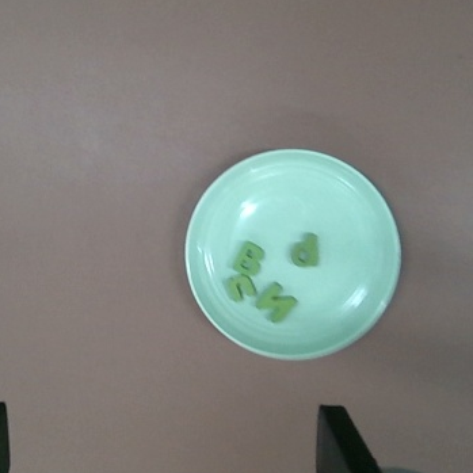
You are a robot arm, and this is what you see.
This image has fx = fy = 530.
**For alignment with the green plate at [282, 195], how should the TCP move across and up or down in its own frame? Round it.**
right: 9 centimeters, up: 7 centimeters

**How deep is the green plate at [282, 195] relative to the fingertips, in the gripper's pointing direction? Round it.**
36 centimeters

